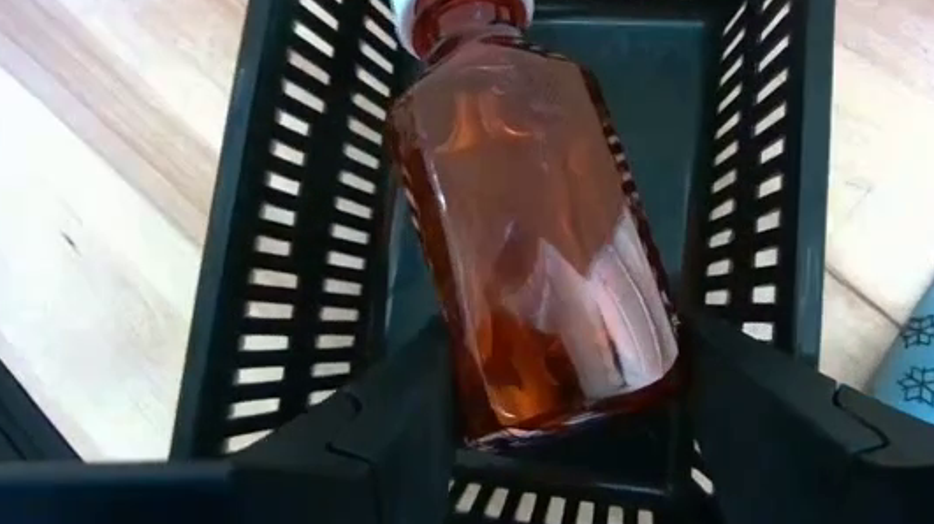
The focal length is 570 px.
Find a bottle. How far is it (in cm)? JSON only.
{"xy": [500, 136], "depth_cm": 9.8}
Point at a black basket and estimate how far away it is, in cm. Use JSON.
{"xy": [692, 14], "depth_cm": 15.5}
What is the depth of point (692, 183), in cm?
15.2
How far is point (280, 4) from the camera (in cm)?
12.0
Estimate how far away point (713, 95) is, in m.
0.153
